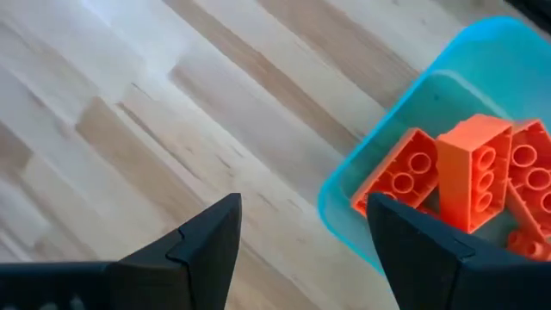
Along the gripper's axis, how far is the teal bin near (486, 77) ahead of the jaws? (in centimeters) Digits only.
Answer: 10
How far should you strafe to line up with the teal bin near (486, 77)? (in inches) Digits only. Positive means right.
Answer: 5
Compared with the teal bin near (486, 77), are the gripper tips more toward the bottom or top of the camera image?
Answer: bottom
